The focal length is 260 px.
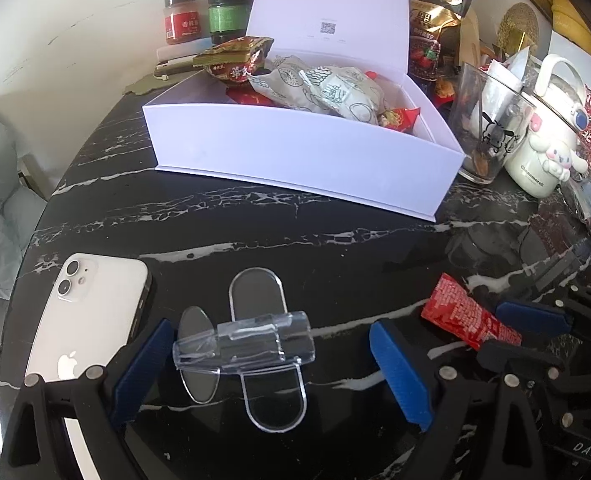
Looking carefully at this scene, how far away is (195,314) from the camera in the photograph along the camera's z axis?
0.12 meters

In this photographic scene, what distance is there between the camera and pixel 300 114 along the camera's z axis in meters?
0.13

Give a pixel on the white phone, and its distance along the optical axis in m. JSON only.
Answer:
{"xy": [89, 311], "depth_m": 0.099}

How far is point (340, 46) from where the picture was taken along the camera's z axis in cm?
26.3

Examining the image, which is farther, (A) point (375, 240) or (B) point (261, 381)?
(A) point (375, 240)

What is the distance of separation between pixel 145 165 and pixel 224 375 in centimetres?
18.6

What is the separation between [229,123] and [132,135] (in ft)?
0.56

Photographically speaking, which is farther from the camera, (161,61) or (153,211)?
(161,61)

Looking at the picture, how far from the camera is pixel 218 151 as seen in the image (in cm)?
16.4

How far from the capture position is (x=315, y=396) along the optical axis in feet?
0.32

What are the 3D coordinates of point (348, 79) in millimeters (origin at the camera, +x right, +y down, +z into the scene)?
(53, -149, 203)

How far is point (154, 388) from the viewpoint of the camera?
9.0 centimetres

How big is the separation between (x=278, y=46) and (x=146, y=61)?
340 mm

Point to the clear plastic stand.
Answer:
(245, 346)

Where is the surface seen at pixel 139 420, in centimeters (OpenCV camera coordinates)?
(-6.9, 8.3, 7.9)

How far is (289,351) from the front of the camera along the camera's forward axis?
102 mm

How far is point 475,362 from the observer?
10.8 cm

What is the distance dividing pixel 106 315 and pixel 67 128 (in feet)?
2.17

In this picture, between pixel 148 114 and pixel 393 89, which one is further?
pixel 393 89
